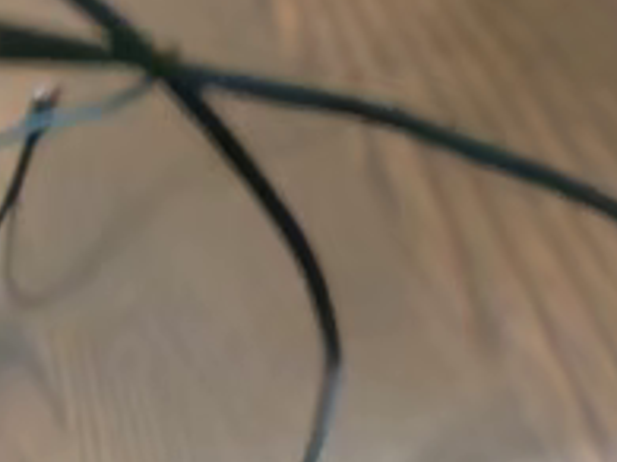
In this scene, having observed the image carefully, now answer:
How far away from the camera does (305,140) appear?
430mm

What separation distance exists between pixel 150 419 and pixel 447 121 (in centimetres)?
17.1

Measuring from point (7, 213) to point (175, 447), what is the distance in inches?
8.33

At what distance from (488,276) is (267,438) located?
104 mm

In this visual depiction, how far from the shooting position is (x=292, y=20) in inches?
18.40

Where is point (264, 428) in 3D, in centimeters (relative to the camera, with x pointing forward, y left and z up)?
(38.3, 1.7, -7.4)

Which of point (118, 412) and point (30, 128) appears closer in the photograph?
point (118, 412)

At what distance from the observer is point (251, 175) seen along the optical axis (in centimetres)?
44.4

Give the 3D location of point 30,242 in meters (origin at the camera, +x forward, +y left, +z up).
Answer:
(0.537, 0.146, -0.006)

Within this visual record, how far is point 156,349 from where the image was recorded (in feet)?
1.44

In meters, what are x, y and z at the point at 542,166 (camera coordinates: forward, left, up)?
(0.349, -0.079, 0.022)

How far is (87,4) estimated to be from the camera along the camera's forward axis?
596mm

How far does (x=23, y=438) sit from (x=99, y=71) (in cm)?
20.2

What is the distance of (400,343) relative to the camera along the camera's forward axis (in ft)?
1.18

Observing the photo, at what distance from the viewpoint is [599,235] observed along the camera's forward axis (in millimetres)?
325

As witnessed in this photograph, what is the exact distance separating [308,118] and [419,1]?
6.6 centimetres

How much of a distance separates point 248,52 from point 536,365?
0.23m

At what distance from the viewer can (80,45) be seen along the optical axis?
0.58 meters

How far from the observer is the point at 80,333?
1.568 feet
